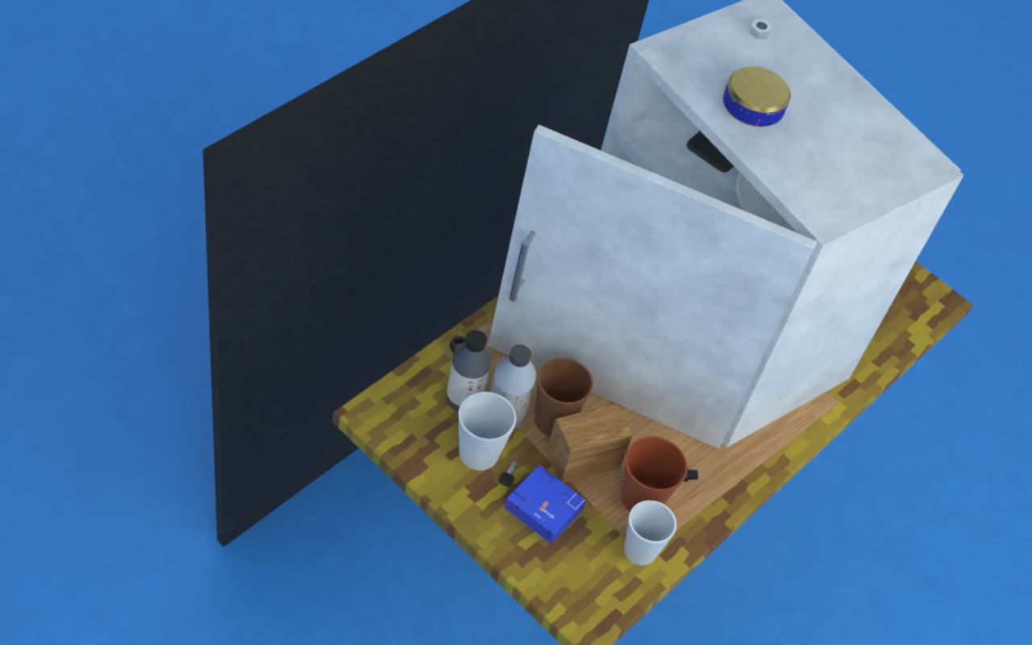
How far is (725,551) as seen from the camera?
2.987m

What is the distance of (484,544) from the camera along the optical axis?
2057 millimetres

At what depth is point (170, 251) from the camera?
10.633ft

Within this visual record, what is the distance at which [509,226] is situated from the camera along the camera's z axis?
2841 mm

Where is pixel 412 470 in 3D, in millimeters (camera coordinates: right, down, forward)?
(-148, 211, 2112)

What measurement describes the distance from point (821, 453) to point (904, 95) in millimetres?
1199

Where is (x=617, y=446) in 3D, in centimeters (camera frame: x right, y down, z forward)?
(14.4, 17.6, 210.4)

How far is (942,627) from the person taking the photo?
2952 mm

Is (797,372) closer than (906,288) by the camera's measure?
Yes

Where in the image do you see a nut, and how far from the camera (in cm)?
[760, 29], 204.9 cm

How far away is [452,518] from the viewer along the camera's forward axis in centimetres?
207.5

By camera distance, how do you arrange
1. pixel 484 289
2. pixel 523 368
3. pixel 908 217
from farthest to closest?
pixel 484 289 → pixel 523 368 → pixel 908 217

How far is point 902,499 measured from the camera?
3124 millimetres

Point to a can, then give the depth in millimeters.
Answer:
[756, 96], 1935 millimeters

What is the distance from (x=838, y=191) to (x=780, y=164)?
83mm

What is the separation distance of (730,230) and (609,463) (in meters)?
0.437

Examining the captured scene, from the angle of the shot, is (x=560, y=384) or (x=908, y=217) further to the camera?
(x=560, y=384)

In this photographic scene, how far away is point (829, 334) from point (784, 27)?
1.437ft

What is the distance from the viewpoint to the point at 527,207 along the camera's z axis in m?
1.997
